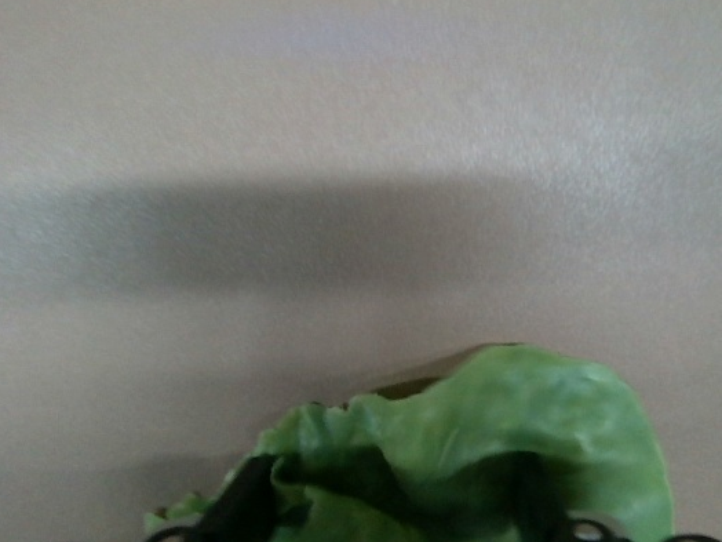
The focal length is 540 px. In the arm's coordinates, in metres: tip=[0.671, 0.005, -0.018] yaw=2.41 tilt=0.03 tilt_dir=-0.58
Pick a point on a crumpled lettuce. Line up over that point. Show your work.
Crumpled lettuce: pixel (469, 468)
Spot straight below the gripper: (395, 470)
Offset right in the image ~ 0.021 m
Offset up in the image ~ 0.019 m
Image right, in the arm's axes = (cos(yaw), sin(yaw)) = (cos(2.41), sin(2.41)) = (-0.744, 0.668)
Image up, in the arm's axes = (-sin(yaw), cos(yaw)) = (-0.668, -0.744)
Move = offset right * image right + offset up * image up = 0.021 * (-0.744, 0.668) + 0.019 * (-0.668, -0.744) = (-0.028, 0.000) m
Goal = tip + move = (0.671, 0.005) + (-0.028, 0.000) = (0.643, 0.005) m
Distance to move = sqrt((-0.028)**2 + 0.000**2) = 0.028 m
Already lined up (within 0.02 m)? 0.028 >= 0.02, so no
